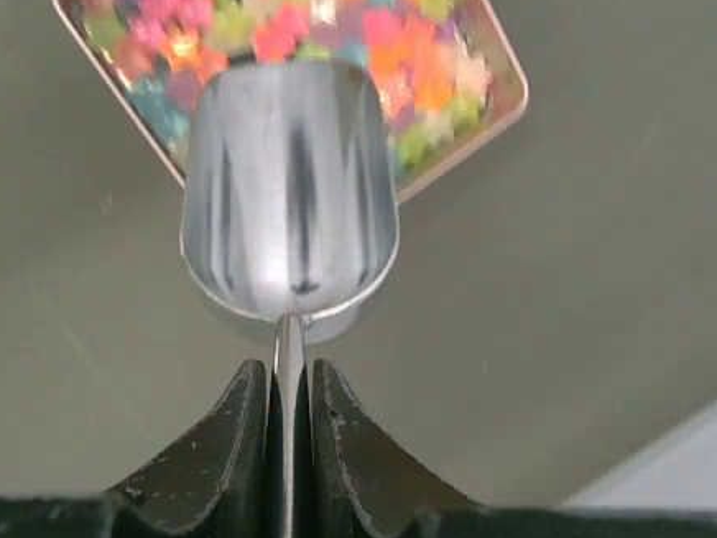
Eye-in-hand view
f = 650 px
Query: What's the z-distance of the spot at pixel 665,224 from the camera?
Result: 434 millimeters
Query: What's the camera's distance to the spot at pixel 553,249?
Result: 416 millimeters
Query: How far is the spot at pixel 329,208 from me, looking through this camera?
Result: 156 millimeters
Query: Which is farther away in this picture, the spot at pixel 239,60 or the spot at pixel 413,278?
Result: the spot at pixel 413,278
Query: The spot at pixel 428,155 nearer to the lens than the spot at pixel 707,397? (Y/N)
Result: Y
